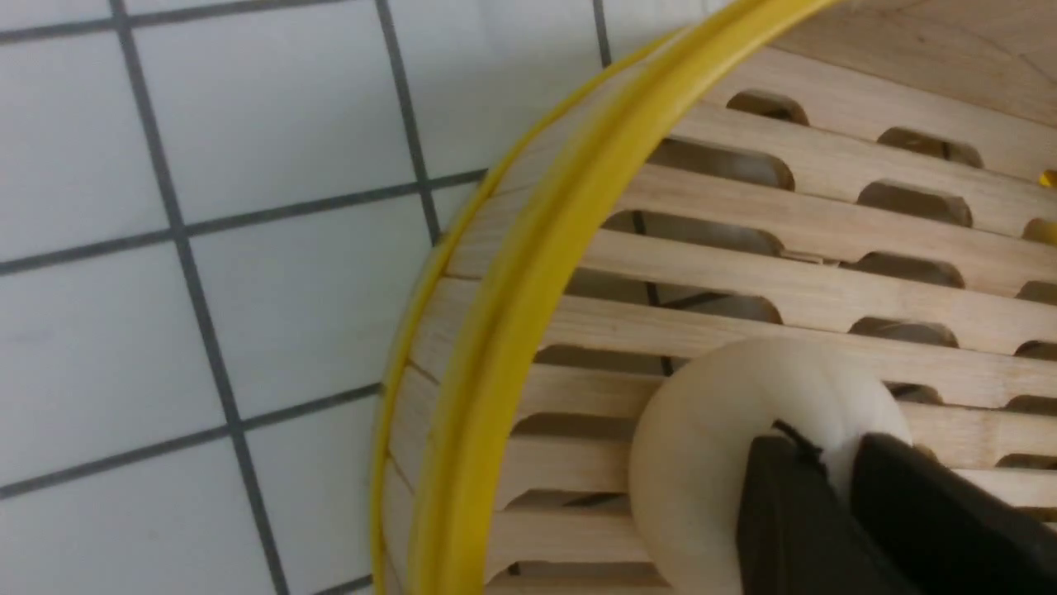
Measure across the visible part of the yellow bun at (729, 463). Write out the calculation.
Real span ~ 4.3 cm
Opposite edges: (643, 538), (852, 358)
Span in pixels = sqrt((852 - 643)**2 + (538 - 358)**2) = 276 px
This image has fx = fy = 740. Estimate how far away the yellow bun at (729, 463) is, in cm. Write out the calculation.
Distance from the camera = focal length * real span / span in pixels = 740 * 4.3 / 276 = 11.5 cm
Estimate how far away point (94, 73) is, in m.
0.139
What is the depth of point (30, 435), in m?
0.139
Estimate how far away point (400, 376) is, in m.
0.146
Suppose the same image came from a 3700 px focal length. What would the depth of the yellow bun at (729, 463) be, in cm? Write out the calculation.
Distance from the camera = focal length * real span / span in pixels = 3700 * 4.3 / 276 = 57.6 cm
